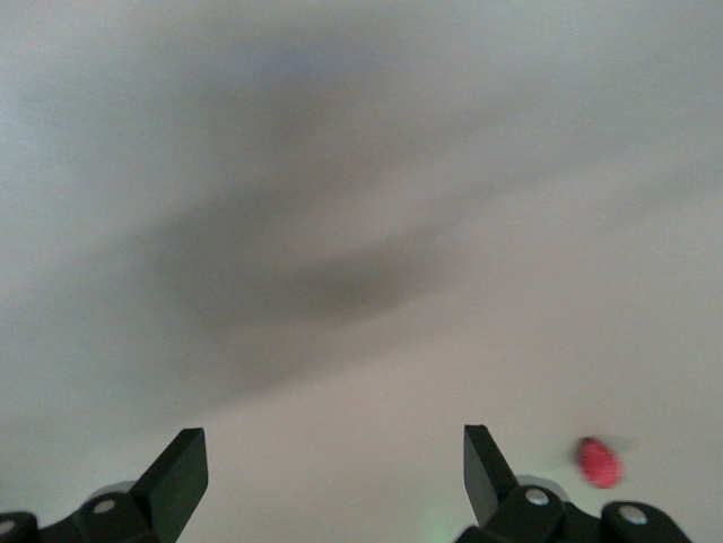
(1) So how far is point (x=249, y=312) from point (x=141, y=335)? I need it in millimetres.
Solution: 74mm.
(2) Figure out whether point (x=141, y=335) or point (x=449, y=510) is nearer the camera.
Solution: Point (x=141, y=335).
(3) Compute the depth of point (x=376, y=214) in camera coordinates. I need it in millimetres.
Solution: 236mm.
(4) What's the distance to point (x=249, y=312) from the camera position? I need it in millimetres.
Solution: 273mm.
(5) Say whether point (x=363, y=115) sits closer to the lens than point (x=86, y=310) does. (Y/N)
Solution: Y.
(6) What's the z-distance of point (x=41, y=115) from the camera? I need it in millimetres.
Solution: 203mm.
